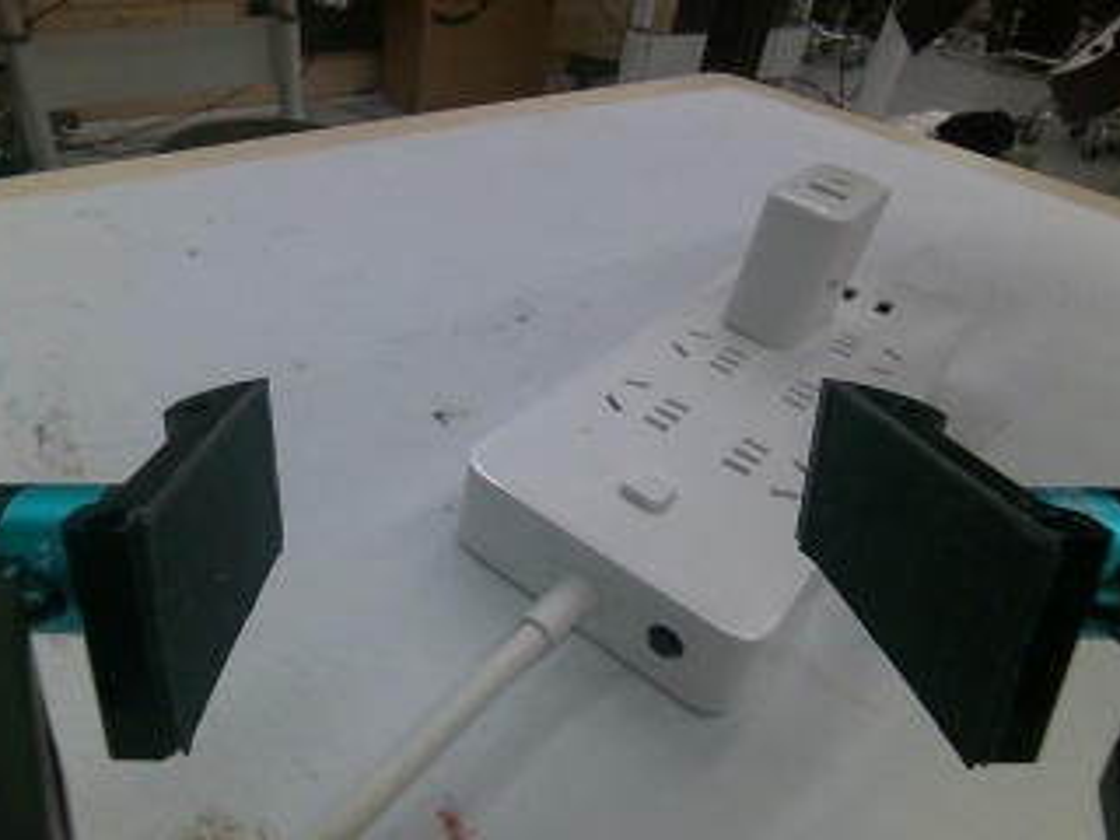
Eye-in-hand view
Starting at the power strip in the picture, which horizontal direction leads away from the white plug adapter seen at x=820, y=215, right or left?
Left.

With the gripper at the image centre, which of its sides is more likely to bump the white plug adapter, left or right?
Right.

